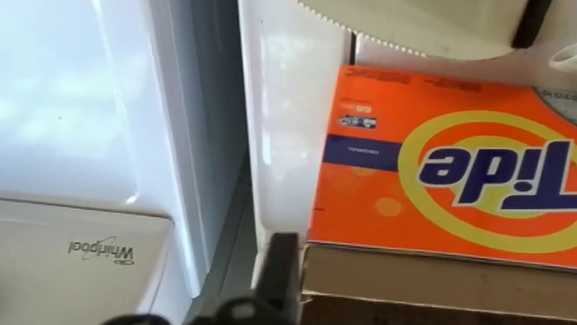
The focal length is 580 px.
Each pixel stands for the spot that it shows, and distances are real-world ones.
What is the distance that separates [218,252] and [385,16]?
1.485ft

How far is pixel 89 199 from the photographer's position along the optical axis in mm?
594

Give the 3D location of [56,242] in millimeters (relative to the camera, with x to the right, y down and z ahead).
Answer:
(-226, 79, 588)

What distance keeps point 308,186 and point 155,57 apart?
17.3 centimetres

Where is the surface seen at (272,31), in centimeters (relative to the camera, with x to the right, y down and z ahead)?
(-1.1, -9.7, 44.0)

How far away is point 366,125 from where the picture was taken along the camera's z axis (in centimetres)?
39.2

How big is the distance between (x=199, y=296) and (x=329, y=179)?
40.7 cm

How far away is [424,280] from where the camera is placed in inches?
11.49

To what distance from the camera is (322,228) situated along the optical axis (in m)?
0.320

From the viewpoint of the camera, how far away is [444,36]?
372 millimetres

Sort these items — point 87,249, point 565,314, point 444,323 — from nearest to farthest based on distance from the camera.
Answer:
point 565,314 < point 444,323 < point 87,249

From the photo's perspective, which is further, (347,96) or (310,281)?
(347,96)

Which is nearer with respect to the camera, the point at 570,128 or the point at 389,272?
the point at 389,272

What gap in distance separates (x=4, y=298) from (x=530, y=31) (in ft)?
1.696

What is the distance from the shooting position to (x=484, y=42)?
0.391 metres

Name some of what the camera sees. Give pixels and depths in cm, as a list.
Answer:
- Whirlpool machine [15, 110]: 53.5 cm

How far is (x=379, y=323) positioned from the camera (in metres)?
0.392

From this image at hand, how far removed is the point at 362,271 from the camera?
29.7 cm
